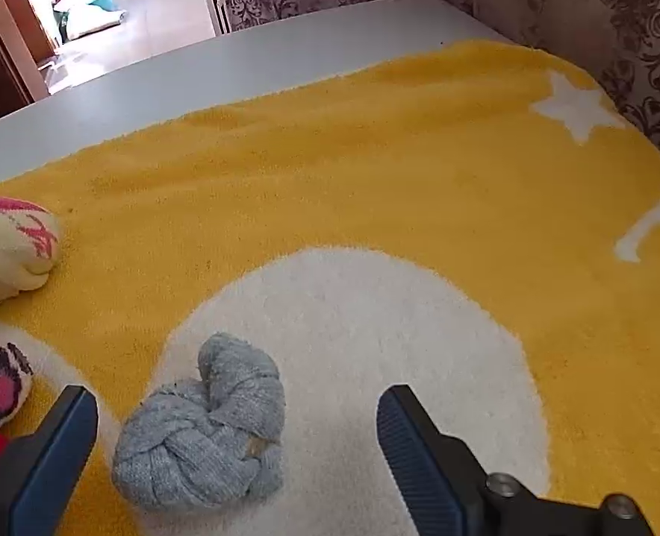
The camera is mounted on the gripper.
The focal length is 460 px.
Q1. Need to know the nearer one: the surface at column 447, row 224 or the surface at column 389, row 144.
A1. the surface at column 447, row 224

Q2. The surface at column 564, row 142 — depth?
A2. 21.9 centimeters

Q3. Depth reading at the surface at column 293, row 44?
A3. 32.9 centimeters

